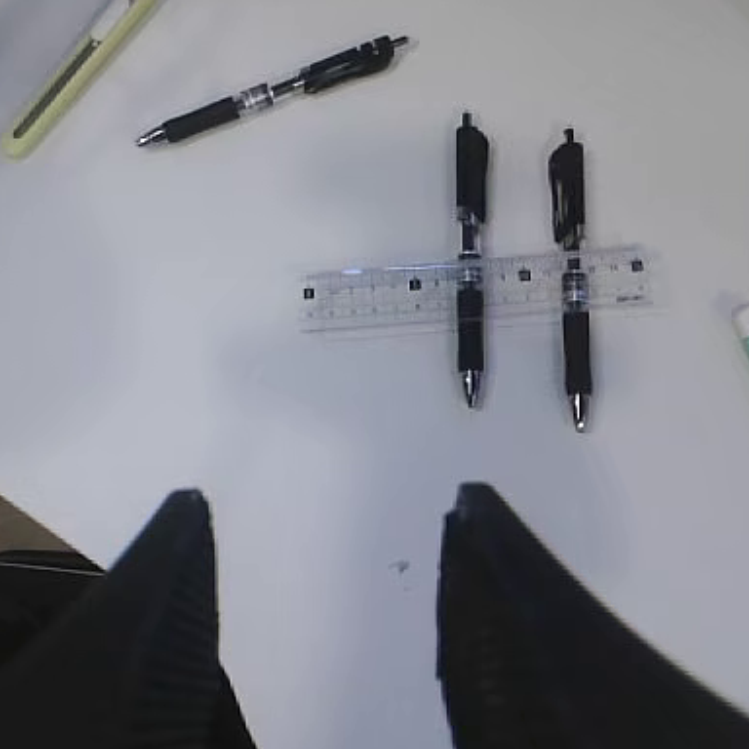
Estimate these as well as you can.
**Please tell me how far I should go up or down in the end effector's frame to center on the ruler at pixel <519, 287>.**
down by 9.8 centimetres

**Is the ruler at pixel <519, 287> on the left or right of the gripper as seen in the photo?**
right

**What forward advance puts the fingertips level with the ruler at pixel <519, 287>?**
30.4 centimetres

